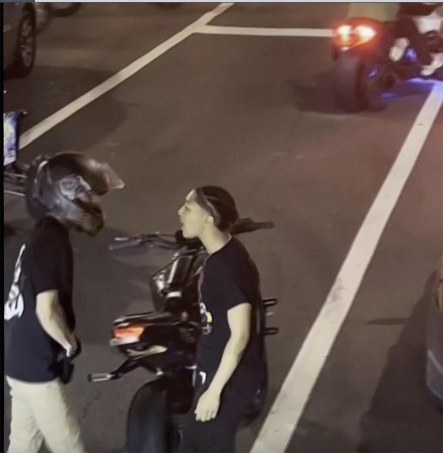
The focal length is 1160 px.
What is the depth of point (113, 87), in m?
4.667
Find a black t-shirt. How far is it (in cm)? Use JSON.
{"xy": [22, 300], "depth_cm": 447.6}
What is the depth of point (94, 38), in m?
4.653
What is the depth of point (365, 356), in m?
4.393
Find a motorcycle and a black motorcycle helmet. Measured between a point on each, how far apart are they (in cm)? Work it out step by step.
Motorcycle: at (170, 344), depth: about 443.1 cm
Black motorcycle helmet: at (70, 189), depth: about 448.3 cm
Offset in the image plane: about 71.0 cm
Depth offset = 448.3 - 443.1 = 5.2 cm
Straight-line distance = sqrt(offset in the image plane^2 + depth offset^2) = sqrt(71.0^2 + 5.2^2) = 71.2 cm
